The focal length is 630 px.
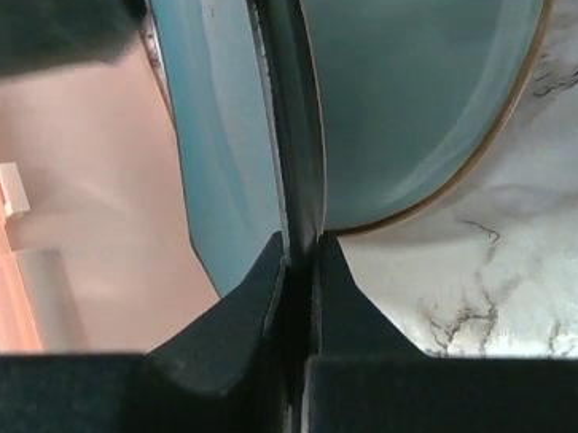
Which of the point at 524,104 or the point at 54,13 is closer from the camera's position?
the point at 54,13

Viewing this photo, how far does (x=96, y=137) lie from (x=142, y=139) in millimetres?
27

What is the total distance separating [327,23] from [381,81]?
3.4 centimetres

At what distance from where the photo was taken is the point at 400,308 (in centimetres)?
25.5

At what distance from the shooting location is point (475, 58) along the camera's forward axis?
18.7 cm

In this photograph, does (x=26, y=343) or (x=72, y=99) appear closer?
(x=26, y=343)

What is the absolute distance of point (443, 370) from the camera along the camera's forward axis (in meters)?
0.03

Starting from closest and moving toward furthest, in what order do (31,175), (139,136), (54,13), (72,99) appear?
(54,13) < (31,175) < (72,99) < (139,136)

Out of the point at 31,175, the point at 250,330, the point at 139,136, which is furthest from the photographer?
the point at 139,136

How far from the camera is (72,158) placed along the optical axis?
0.925 feet

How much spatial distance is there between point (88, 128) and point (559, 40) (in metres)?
0.21

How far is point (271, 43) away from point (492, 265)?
0.14 metres

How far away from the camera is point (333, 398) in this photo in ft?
0.11

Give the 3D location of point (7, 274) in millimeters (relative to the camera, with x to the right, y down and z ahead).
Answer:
(-106, 21, 244)

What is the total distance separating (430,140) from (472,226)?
0.135ft

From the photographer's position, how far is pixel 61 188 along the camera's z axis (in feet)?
0.89

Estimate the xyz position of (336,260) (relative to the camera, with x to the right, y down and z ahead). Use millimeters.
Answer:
(9, 8, 123)

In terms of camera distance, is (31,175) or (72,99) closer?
(31,175)

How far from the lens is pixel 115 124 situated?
308 millimetres

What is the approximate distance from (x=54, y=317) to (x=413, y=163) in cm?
14.9

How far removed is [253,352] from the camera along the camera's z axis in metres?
0.08

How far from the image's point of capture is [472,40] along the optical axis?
0.19 m

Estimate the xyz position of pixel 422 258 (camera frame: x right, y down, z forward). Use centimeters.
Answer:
(5.2, 1.6, 24.3)
